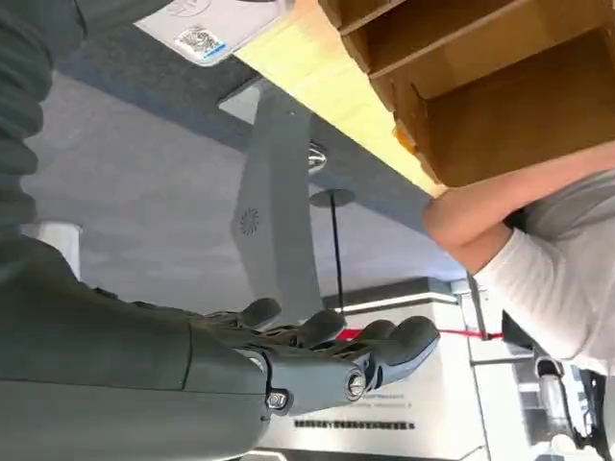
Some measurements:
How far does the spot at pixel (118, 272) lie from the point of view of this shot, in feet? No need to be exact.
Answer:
Around 13 feet
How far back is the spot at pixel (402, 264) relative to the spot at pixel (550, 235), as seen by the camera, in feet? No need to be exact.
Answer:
Around 13 feet
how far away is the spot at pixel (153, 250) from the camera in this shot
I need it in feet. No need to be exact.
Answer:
Around 11 feet
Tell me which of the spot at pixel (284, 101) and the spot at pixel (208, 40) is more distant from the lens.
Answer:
The spot at pixel (284, 101)
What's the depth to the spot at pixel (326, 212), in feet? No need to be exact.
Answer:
Around 9 feet
